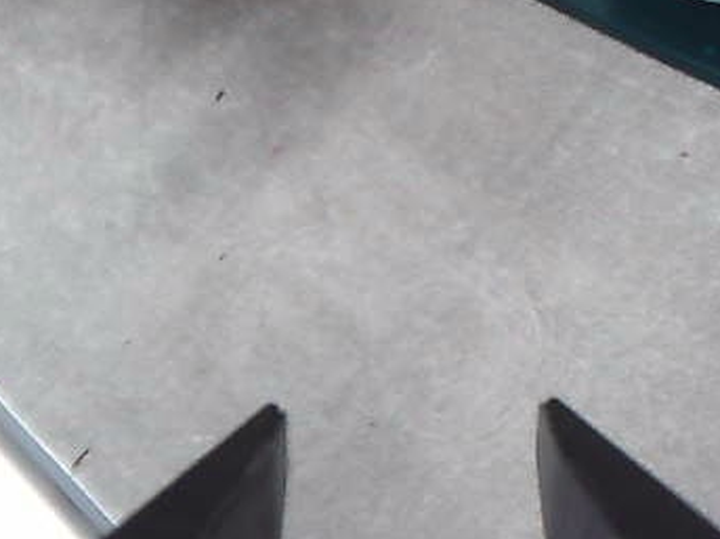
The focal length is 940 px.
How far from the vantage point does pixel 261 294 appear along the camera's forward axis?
36.5 centimetres

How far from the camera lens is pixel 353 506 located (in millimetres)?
323

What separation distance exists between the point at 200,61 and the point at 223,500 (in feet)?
1.144

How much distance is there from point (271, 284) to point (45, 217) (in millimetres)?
120

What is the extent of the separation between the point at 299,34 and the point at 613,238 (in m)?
0.168

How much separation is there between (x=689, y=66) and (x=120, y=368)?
24.3 cm

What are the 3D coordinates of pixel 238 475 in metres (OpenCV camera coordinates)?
(-0.013, 0.022, 0.103)

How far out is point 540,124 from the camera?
34.9 centimetres

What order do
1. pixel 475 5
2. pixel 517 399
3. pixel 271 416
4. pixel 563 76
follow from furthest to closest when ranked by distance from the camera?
pixel 475 5
pixel 563 76
pixel 517 399
pixel 271 416

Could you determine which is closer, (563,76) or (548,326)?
(548,326)

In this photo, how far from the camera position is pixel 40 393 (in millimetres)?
386

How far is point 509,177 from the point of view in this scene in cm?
34.5

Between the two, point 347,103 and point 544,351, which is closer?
point 544,351

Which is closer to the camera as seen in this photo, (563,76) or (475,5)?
(563,76)

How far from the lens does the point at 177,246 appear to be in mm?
388

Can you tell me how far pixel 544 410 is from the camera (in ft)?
0.384

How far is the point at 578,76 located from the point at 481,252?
3.09 inches

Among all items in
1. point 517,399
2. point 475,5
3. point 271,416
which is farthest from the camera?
point 475,5

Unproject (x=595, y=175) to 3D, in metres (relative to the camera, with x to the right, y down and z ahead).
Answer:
(0.084, -0.034, 0.334)

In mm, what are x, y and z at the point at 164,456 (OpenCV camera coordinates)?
(-71, 68, 356)

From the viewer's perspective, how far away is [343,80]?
389mm

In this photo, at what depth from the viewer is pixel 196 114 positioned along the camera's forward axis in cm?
41.0
